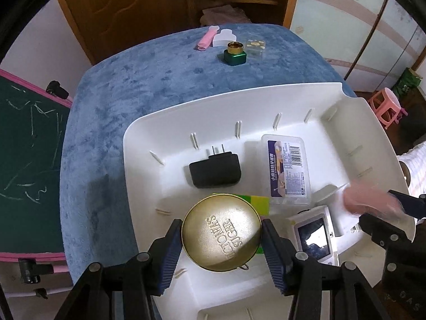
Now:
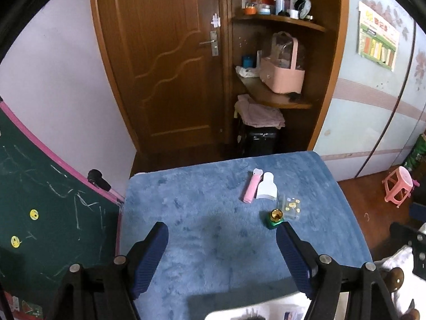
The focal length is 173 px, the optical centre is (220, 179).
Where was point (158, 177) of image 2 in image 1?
[110, 59]
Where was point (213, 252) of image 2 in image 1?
[161, 92]
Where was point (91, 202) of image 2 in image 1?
[48, 109]
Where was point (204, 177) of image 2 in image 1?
[156, 44]
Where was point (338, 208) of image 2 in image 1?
[314, 60]
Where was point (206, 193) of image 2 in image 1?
[157, 53]
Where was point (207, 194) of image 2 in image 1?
[158, 53]
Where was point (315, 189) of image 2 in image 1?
[284, 44]
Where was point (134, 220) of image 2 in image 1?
[82, 98]
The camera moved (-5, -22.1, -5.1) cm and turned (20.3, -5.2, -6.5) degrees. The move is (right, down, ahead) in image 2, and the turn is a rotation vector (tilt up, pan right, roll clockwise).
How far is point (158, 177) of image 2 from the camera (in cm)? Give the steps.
In image 1: (110, 59)
Lens distortion: too large to triangulate
Depth by eye ≈ 49.4 cm
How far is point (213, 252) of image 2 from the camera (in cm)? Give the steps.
In image 1: (161, 92)
Lens distortion: too large to triangulate
Depth by eye ≈ 35.8 cm
